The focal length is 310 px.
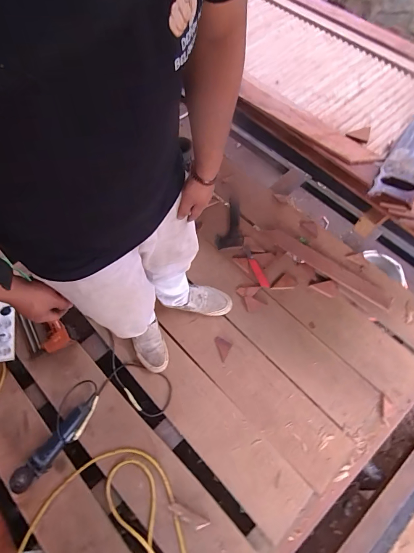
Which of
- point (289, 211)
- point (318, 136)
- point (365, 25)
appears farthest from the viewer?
point (289, 211)

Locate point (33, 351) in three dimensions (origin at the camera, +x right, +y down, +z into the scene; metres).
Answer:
(-0.646, 0.276, 1.164)

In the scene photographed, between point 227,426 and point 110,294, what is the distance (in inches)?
28.07

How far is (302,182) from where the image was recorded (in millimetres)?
1416

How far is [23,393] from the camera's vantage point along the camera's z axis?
1139 millimetres

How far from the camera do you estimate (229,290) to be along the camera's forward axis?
123.4 cm

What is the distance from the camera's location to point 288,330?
1174mm

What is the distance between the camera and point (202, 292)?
1204 millimetres

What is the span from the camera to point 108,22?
0.184m

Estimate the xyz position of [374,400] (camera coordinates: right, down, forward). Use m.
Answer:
(0.557, 0.409, 1.046)

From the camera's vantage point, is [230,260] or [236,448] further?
[230,260]

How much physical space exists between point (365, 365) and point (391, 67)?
0.981 m

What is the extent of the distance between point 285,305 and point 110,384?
28.04 inches

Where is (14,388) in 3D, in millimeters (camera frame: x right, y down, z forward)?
(-698, 405, 1141)

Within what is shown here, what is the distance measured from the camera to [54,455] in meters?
1.026

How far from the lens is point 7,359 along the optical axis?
1140 millimetres

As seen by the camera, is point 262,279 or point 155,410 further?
point 262,279

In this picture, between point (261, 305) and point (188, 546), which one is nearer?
point (188, 546)

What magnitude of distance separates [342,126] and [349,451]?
3.323 feet

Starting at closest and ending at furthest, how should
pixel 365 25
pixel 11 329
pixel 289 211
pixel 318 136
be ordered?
pixel 318 136, pixel 365 25, pixel 11 329, pixel 289 211

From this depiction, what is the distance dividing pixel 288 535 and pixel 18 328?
1.153 metres

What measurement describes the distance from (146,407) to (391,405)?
32.55 inches

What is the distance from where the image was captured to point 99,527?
95.3cm
